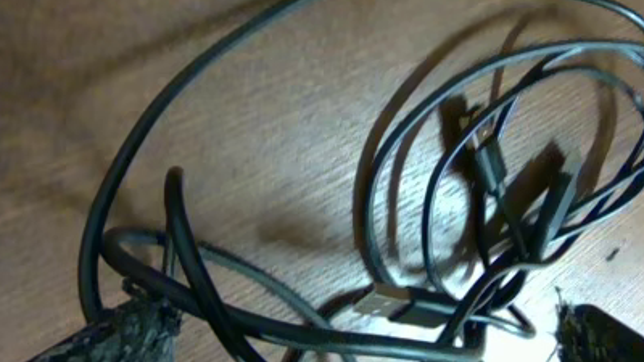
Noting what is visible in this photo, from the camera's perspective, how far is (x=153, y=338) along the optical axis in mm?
93

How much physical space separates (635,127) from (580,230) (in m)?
0.070

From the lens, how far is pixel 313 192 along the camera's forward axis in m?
0.170

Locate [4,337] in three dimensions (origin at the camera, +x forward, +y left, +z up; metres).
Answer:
(0.141, 0.078, -0.038)

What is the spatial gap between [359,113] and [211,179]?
52 millimetres

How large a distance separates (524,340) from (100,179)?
0.631 ft

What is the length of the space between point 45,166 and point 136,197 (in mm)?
23

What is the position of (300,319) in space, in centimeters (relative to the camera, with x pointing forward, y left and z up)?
(17.9, 0.7, -4.6)

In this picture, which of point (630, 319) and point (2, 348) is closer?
point (2, 348)

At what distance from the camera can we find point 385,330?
0.645 feet

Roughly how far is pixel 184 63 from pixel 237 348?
0.075m

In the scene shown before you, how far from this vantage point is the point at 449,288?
0.207 meters

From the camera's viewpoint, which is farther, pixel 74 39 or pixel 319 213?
pixel 319 213

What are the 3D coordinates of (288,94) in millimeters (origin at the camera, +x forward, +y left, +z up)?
(159, 10, 26)

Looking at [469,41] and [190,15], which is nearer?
[190,15]

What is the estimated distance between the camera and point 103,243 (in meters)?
0.141

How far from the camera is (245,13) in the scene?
0.484ft

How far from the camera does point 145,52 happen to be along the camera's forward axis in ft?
0.456

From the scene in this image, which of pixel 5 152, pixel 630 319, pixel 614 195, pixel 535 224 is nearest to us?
pixel 5 152

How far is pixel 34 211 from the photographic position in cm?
13.7

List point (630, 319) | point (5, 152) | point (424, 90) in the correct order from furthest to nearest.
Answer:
point (630, 319)
point (424, 90)
point (5, 152)

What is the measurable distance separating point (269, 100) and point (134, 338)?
0.285 feet

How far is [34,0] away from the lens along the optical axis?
126 mm
